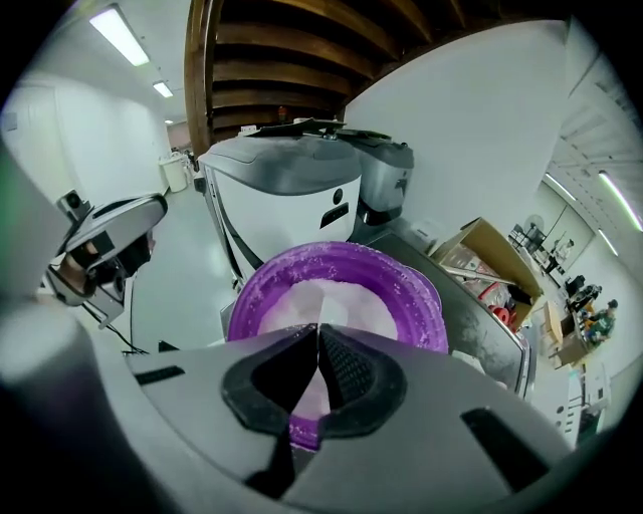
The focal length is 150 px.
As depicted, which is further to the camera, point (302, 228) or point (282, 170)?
point (302, 228)

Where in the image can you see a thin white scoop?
[324,311]

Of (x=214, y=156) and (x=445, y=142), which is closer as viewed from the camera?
(x=214, y=156)

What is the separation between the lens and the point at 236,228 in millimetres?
462

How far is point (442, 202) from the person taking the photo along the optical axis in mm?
975

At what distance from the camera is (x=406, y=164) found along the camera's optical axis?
0.780 meters

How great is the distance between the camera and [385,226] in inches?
41.58

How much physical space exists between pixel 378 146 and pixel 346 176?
0.485 m

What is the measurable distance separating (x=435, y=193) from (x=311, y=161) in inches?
45.47

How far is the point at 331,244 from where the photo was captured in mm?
156

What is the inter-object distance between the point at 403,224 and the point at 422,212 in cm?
23.4

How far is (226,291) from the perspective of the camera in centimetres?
112.1

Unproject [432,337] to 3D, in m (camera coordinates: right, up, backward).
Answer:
(0.093, -0.072, -0.100)

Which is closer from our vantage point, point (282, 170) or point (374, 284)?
point (374, 284)

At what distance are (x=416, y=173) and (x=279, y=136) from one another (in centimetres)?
114.5

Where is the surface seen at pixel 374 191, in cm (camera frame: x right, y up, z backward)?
(31.4, 35.7, -83.2)

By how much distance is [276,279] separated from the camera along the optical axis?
14.1 cm

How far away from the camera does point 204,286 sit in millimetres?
1128
